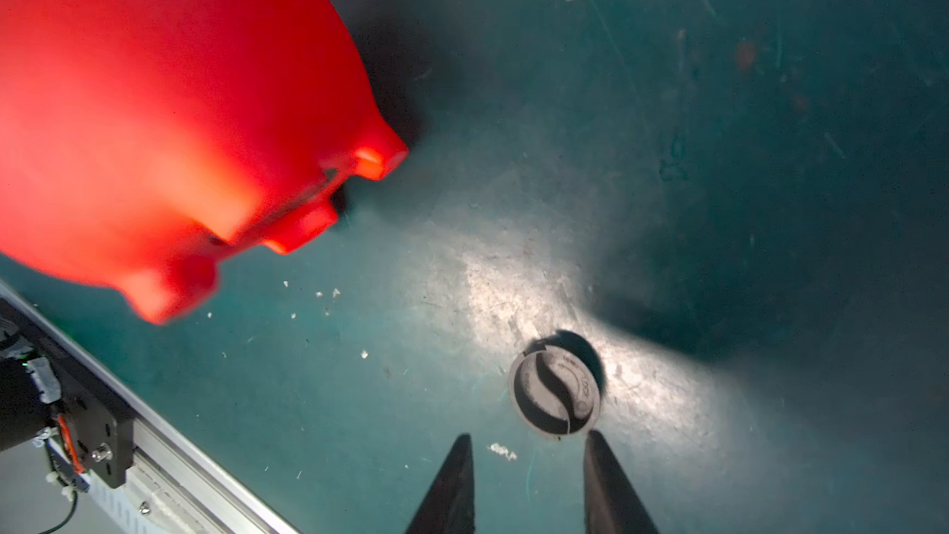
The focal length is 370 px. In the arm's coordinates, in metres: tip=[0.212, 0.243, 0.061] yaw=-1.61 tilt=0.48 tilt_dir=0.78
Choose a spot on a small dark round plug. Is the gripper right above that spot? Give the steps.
Small dark round plug: pixel (554, 391)
Where the gripper would land: (568, 371)
Error right in the picture ≈ -0.006 m
Error up in the picture ≈ -0.008 m
Picture right, in the arm's axes = (cos(yaw), sin(yaw)) = (cos(-1.61), sin(-1.61)) = (-0.039, -0.999)
Picture up, in the arm's axes = (-sin(yaw), cos(yaw)) = (0.999, -0.039)
Move = error right · picture right + error up · picture up = -0.006 · (-0.039, -0.999) + (-0.008) · (0.999, -0.039) = (-0.008, 0.006) m
New position = tip + move = (0.212, 0.243) + (-0.008, 0.006) = (0.204, 0.249) m
Length of the move = √((-0.008)² + 0.006²) = 0.010 m
Lined up (within 0.02 m)? 0.010 < 0.02, so yes
